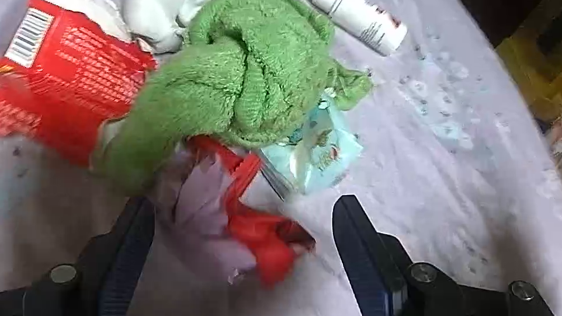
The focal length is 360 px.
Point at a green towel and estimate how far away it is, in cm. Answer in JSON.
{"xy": [251, 69], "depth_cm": 13.1}
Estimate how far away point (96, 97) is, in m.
0.162
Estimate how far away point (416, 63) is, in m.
0.283
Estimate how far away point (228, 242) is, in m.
0.127
